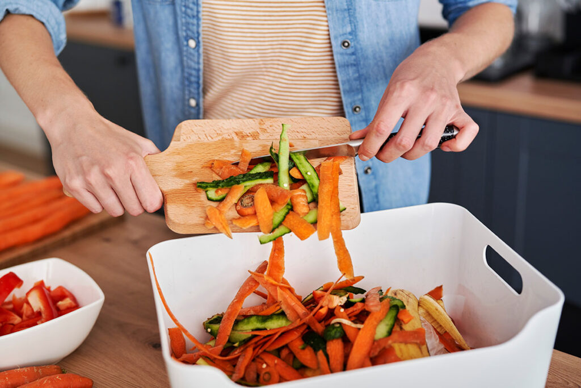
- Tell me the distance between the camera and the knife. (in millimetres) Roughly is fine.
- Estimated at 1049 mm.
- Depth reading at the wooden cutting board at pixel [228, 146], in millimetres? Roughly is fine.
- 1088 mm.
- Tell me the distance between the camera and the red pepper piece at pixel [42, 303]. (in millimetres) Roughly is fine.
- It's about 1044 mm away.
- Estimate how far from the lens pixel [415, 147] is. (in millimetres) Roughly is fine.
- Roughly 1038 mm from the viewpoint.
